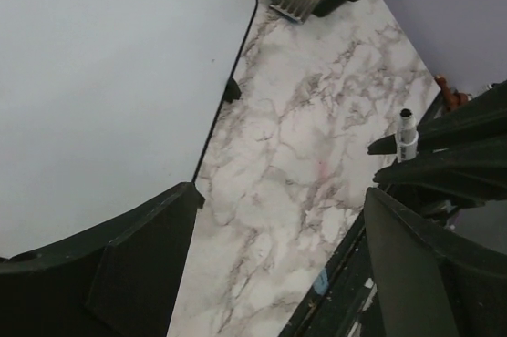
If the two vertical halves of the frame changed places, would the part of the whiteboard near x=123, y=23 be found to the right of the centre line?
yes

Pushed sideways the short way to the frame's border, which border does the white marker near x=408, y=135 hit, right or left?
right

